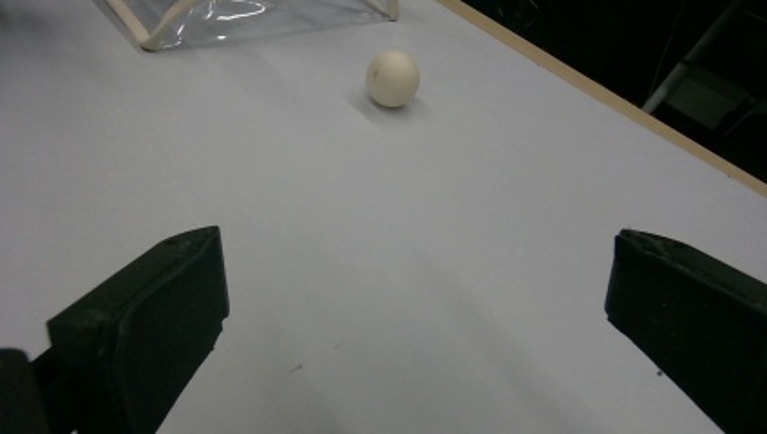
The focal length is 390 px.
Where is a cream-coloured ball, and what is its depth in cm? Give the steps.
Position in the image: (393, 78)
Endpoints: (373, 98), (411, 59)
Size in the image = √((411 − 373)² + (98 − 59)²) = 54 px
Physical size ≈ 3.8 cm
Distance from the camera = focal length × physical size / size in the image = 390 × 3.8 / 54 = 27.4 cm
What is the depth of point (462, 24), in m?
0.444
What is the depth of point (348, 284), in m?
0.190
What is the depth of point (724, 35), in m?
1.158
